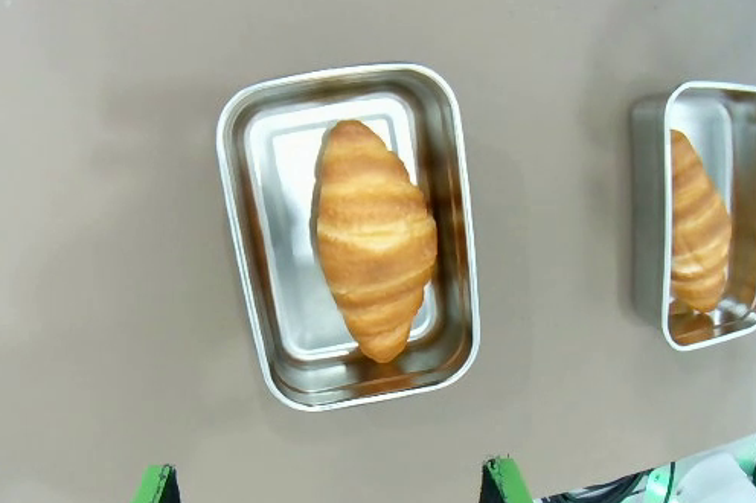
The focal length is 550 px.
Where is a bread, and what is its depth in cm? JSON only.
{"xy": [375, 224], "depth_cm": 29.2}
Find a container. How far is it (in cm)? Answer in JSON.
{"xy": [273, 124], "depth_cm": 31.5}
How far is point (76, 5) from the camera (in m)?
0.279
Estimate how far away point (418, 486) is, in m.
0.411
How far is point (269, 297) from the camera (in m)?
0.342
